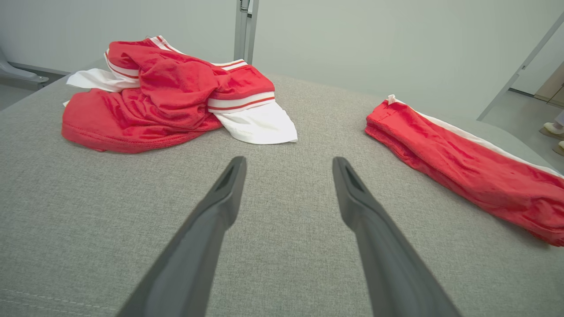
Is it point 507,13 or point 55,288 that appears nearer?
point 55,288

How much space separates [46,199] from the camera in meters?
0.182

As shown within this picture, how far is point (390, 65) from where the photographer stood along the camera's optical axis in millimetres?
713

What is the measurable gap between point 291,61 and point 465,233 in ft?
2.160

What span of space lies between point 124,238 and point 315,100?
321 mm

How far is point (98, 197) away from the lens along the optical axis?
190mm

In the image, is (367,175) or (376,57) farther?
(376,57)

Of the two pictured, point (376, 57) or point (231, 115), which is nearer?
point (231, 115)

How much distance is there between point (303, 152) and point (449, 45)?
722 mm

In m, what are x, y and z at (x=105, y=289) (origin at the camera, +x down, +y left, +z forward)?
(0.105, 0.134, 0.157)

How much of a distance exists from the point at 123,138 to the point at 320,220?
0.212 meters

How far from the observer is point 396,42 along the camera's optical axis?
26.27 inches

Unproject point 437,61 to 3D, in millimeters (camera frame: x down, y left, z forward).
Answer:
(-300, -513, 693)

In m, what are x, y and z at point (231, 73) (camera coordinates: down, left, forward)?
(-0.119, 0.075, 0.324)

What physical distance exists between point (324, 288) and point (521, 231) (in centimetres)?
27.3

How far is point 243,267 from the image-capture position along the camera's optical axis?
0.591ft

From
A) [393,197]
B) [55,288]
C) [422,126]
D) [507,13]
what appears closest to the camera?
[55,288]

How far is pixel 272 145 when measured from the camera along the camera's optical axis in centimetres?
26.4

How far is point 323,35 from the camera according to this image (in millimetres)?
670

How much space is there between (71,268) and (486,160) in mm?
483

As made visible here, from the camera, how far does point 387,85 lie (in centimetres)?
75.8

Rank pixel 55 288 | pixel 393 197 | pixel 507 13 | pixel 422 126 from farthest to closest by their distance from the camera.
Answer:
1. pixel 507 13
2. pixel 422 126
3. pixel 393 197
4. pixel 55 288

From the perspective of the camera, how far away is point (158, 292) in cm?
5.2
